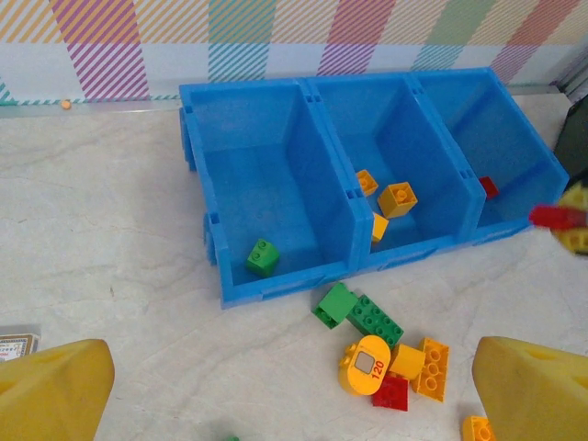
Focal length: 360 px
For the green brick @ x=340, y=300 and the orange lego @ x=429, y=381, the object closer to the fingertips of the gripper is the green brick.
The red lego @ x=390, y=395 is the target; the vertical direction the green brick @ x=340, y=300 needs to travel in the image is down.
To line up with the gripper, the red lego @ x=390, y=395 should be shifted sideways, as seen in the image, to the left.
